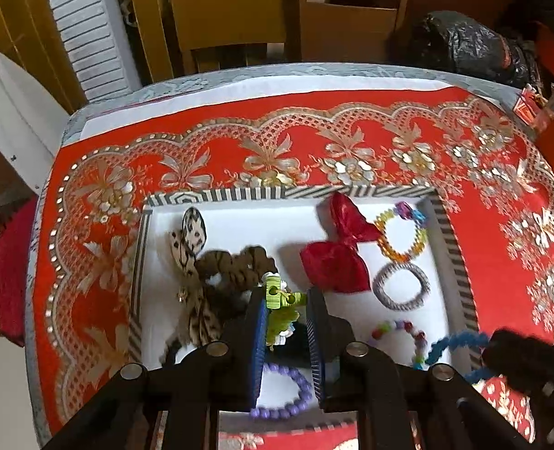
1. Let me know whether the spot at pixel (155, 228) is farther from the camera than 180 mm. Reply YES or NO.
YES.
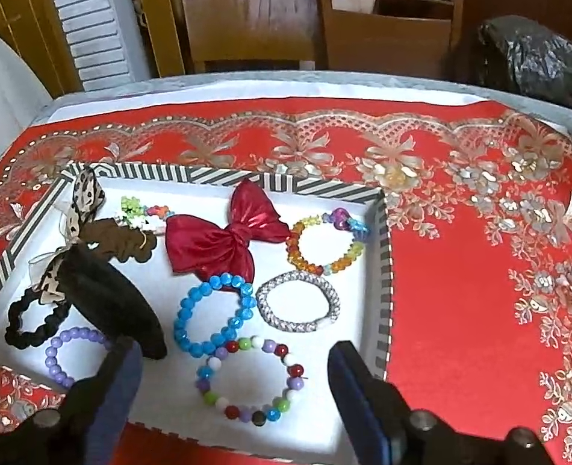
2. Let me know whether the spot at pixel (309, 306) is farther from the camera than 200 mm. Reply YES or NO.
YES.
